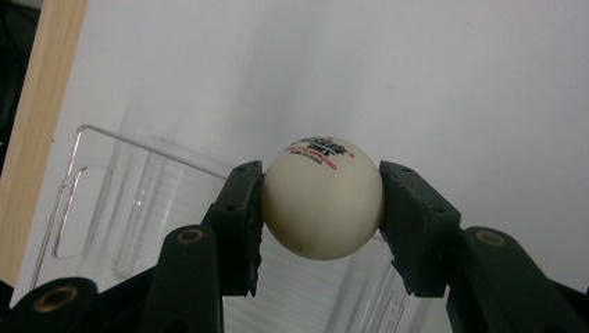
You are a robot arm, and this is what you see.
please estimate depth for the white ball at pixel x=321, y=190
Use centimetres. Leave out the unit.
7.1
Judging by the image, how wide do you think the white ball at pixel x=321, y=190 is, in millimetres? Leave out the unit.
32
